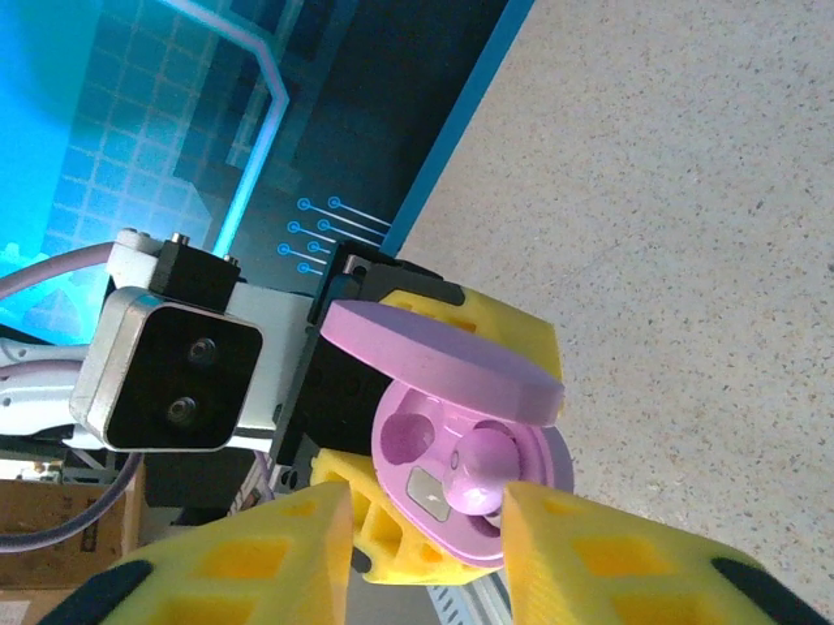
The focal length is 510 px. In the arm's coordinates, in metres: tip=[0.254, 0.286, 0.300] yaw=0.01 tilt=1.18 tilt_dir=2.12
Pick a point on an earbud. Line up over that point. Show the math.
Earbud: pixel (476, 469)
Where the gripper would land: right of the image
Gap right in the image ≈ -0.005 m
Gap up in the image ≈ 0.009 m
Image right, in the arm's axes = (cos(yaw), sin(yaw)) = (cos(0.01), sin(0.01)) = (1.000, 0.010)
Image up, in the arm's axes = (-sin(yaw), cos(yaw)) = (-0.010, 1.000)
Move = gap right × image right + gap up × image up = -0.005 × (1.000, 0.010) + 0.009 × (-0.010, 1.000) = (-0.005, 0.009) m
Target = tip + move = (0.254, 0.286) + (-0.005, 0.009) = (0.249, 0.295) m
Distance to move = √((-0.005)² + 0.009²) = 0.010 m
Lined up to begin with (within 0.02 m)? 0.010 < 0.02, so yes
